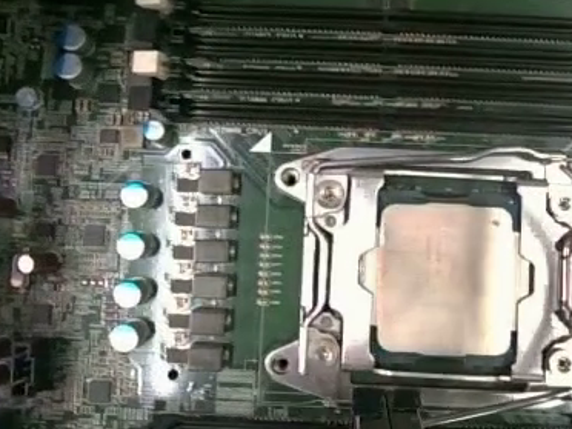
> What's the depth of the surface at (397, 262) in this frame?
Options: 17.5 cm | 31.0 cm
17.5 cm
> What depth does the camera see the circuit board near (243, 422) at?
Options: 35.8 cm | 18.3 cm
18.3 cm
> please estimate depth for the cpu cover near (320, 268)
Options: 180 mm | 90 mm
180 mm
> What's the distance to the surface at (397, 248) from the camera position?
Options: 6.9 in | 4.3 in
6.9 in
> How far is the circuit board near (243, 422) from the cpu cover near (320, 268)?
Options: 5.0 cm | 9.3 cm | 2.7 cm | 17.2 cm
5.0 cm
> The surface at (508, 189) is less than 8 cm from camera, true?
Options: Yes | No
No
